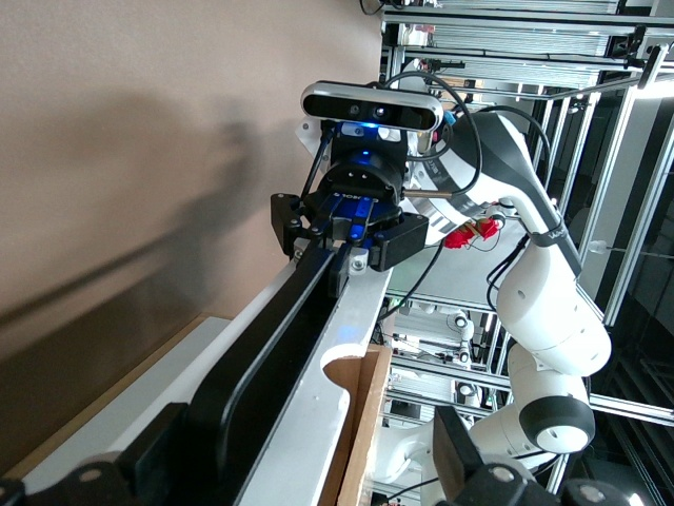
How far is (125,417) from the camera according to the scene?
0.311 m

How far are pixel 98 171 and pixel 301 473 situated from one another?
240 mm

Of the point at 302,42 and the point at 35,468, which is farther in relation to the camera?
the point at 302,42

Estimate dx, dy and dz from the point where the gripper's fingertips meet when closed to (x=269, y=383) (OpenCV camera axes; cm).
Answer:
(-2.3, -0.4, 2.4)

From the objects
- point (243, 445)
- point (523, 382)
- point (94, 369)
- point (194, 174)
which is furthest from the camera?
point (523, 382)

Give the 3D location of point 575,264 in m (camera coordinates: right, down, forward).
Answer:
(0.291, 0.008, 0.502)

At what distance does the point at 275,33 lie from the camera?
518 millimetres

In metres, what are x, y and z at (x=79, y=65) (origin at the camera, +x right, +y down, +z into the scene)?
(-0.161, -0.118, 0.249)

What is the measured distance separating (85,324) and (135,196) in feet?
0.333

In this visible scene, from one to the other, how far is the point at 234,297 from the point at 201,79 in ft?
0.864

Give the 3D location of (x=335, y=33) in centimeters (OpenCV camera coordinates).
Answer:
(-0.9, -43.5, 78.7)

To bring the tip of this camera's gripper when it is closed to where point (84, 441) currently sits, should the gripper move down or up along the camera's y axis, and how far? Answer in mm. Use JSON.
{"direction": "down", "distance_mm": 69}

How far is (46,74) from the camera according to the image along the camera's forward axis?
23.1 cm

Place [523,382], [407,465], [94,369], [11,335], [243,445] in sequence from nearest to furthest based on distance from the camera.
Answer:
[243,445] < [11,335] < [94,369] < [523,382] < [407,465]

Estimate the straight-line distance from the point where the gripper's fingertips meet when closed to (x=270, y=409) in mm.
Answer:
22

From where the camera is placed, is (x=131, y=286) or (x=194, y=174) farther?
(x=194, y=174)

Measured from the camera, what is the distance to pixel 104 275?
30.0cm

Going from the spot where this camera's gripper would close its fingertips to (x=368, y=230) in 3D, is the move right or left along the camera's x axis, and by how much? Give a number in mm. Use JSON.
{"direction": "right", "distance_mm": 32}

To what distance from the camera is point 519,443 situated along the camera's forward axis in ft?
2.047

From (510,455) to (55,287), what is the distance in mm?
666

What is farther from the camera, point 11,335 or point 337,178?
point 337,178

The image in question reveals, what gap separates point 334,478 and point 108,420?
17.5 cm

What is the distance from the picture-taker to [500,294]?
559 millimetres

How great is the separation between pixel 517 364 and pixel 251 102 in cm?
52.6

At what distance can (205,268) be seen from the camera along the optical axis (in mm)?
445

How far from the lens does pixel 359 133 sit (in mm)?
352

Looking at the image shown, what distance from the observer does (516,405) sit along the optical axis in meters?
0.595
